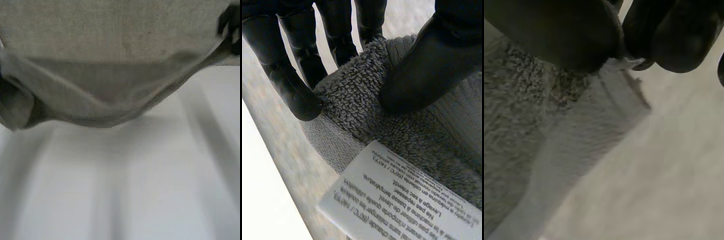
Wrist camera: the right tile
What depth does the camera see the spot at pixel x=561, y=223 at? 70.0 cm
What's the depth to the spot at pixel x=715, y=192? 59.0 cm
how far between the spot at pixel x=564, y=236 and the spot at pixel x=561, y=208 5.0 cm
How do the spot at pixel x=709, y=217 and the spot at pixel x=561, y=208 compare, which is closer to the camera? The spot at pixel x=709, y=217
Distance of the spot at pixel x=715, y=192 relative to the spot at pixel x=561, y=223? 28.8 cm
